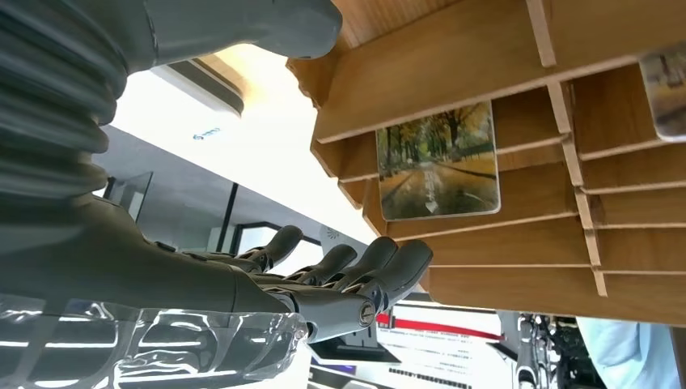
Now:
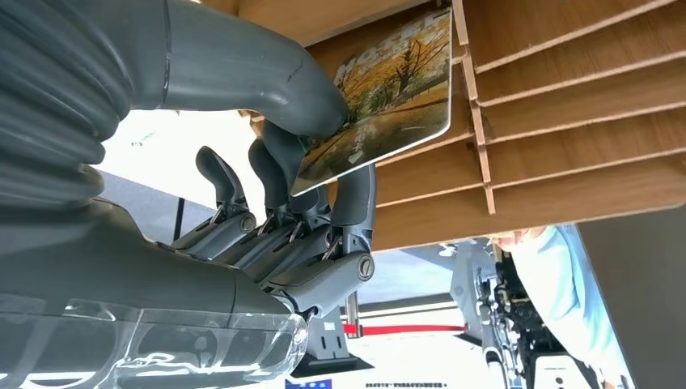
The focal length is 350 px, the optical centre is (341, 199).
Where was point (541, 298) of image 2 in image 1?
[594, 338]
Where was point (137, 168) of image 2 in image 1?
[199, 153]
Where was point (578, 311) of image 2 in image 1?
[637, 364]
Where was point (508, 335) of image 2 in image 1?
[547, 353]
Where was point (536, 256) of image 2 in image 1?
hidden
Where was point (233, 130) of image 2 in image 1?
[293, 133]
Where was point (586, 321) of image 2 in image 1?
[644, 376]
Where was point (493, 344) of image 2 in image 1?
[530, 363]
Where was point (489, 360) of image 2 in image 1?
[521, 378]
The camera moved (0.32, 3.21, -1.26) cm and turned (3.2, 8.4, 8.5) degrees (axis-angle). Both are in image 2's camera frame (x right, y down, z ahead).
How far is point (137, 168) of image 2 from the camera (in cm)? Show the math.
Match in image 1: (199, 153)
Lens distortion: small
With the camera's turn undone = (199, 153) rotated by (-3.2, -8.4, -8.5) degrees = (132, 197)
Disparity in y = 197 - 168 = 29 px
Pixels from centre = 197 - 199 = -2 px
Depth = (focal length * move down - pixels from centre * move ahead) / disparity = (350 * 3.21 - (-2) * (-1.26)) / 29 = (1123.5 - 2.52) / 29 = 1120.98 / 29 = 38.7 cm
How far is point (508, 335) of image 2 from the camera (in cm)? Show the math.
Match in image 1: (547, 353)
Lens distortion: small
With the camera's turn undone = (547, 353) rotated by (-3.2, -8.4, -8.5) degrees = (507, 337)
Disparity in y = 337 - 335 = 2 px, too small to triangulate
Depth by eye: about 185.2 cm
